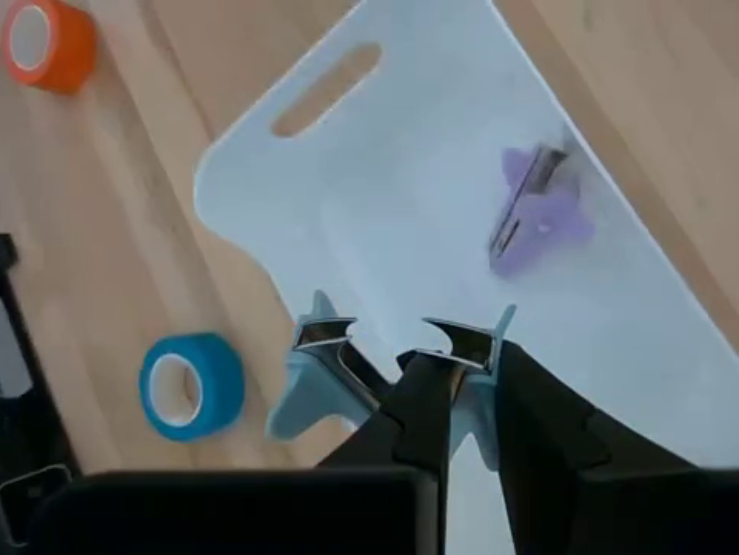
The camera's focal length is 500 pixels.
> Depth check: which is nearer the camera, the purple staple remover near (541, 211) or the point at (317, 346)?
The point at (317, 346), it seems.
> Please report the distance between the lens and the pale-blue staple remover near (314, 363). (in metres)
0.118 meters from the camera.
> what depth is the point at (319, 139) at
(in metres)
The depth is 0.232 meters.
